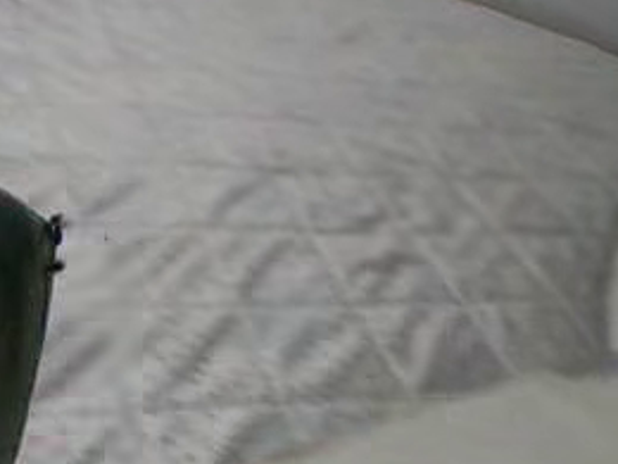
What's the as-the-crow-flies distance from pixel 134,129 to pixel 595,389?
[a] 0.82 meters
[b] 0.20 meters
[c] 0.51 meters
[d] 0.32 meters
c
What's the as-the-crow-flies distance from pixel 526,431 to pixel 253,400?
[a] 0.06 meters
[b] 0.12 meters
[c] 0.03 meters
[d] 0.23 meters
d
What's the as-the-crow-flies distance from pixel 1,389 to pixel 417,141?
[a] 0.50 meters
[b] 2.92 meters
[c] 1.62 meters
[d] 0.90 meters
d
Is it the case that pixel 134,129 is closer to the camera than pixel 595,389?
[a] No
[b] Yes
a
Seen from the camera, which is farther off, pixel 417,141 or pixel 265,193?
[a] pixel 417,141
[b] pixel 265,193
a
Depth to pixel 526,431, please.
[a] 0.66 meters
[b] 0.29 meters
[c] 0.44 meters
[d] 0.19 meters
c
